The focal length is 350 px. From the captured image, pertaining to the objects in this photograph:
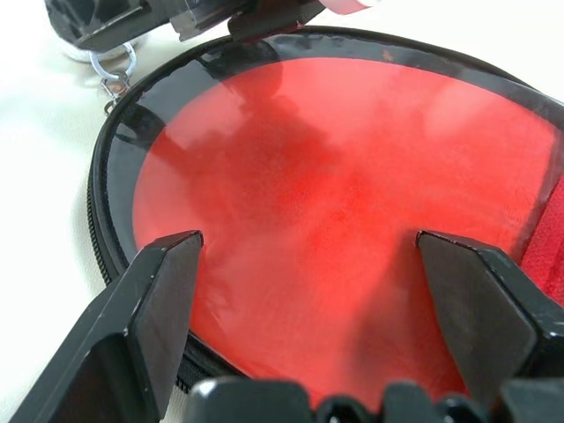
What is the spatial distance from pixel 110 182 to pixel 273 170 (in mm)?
57

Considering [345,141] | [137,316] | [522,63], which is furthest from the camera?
[522,63]

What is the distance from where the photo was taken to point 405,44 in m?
0.175

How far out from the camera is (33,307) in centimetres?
10.8

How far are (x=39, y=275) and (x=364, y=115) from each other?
0.136 meters

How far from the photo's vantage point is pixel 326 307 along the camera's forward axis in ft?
0.326

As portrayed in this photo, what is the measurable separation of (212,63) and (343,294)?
0.401ft

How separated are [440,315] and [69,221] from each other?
129mm

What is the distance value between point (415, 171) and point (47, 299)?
13.4 centimetres

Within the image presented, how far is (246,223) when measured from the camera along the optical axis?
0.116 meters

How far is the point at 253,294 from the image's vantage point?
10.2cm

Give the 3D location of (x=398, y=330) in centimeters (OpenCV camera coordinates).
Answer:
(3.2, 3.2, 9.5)

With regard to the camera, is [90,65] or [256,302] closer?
[256,302]

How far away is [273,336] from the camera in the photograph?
9.5cm

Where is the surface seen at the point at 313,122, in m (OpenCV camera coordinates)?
(0.013, -0.038, 0.146)

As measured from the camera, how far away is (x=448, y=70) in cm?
16.6

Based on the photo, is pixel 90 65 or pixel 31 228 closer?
pixel 31 228

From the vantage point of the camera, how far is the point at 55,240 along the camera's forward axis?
0.403 ft

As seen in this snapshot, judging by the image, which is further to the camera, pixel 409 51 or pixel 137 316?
pixel 409 51

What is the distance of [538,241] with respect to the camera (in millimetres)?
110

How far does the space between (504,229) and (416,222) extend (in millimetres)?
28

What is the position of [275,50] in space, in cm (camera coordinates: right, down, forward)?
(-0.4, -8.0, 17.2)

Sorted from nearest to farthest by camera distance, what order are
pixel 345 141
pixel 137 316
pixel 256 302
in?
1. pixel 137 316
2. pixel 256 302
3. pixel 345 141
